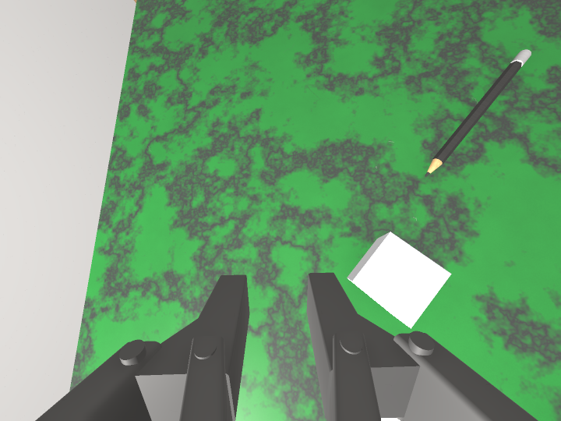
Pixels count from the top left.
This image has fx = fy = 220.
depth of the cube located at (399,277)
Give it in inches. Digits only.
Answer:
5.3
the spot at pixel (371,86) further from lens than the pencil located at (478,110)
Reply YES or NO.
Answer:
YES
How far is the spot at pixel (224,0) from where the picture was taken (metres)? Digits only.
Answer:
0.282
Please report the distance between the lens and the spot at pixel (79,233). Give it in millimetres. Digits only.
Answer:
436
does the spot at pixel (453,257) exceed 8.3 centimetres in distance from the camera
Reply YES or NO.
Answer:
YES
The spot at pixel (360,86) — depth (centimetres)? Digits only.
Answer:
21.6
